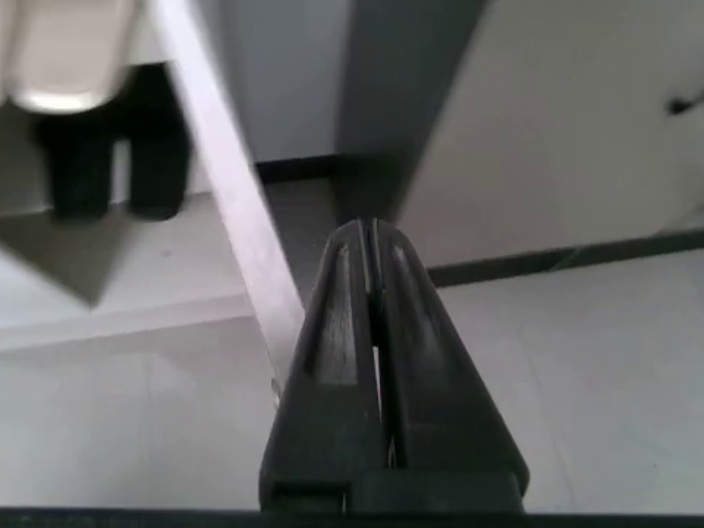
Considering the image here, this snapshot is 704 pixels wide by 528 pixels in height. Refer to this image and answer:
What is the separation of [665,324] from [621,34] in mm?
873

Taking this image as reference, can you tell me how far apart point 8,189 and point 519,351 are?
0.938 metres

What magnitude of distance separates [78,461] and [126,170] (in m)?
0.582

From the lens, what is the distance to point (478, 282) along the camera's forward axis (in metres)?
1.054

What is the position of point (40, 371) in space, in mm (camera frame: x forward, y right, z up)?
(904, -602, -208)

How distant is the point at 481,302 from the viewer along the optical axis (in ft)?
3.423

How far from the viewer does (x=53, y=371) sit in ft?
2.977

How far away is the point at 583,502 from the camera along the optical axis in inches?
36.96

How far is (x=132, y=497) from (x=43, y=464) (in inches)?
6.99

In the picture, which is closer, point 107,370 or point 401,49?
point 401,49

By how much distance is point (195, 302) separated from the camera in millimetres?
942

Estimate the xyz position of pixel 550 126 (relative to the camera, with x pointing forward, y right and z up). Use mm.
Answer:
(511, 207, 144)

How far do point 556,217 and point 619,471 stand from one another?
565mm

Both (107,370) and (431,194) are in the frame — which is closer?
(431,194)

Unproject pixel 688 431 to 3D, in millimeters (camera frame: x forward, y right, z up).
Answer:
(1010, 689, -345)

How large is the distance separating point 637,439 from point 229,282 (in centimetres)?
86.8

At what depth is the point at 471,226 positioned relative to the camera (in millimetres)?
716

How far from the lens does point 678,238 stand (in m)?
1.027

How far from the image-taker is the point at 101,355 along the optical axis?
92.8cm

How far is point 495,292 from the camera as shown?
3.458 ft

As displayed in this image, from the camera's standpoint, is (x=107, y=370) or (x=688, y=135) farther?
(x=107, y=370)
